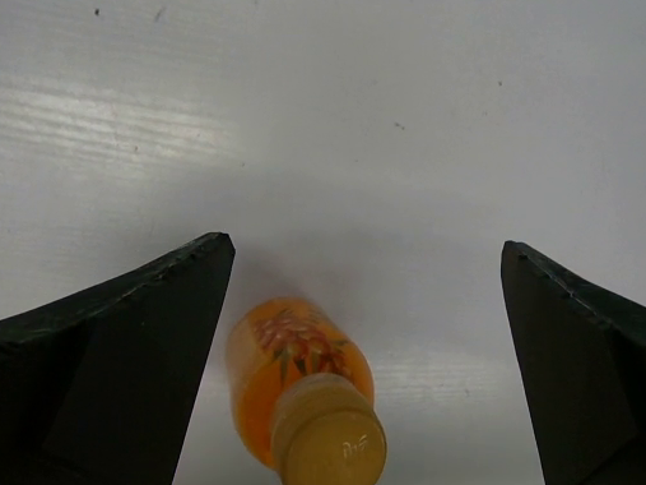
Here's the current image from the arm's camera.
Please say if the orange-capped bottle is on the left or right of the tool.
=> left
